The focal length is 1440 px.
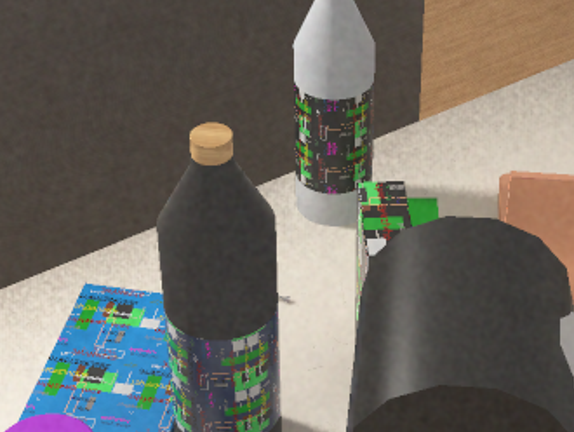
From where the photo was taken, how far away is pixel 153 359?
1.259 m

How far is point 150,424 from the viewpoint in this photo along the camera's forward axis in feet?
3.936

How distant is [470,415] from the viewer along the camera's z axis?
626mm

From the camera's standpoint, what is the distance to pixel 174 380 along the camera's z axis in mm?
1132

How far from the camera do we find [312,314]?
1.326 m

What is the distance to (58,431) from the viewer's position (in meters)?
1.059

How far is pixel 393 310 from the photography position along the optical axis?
26.43 inches
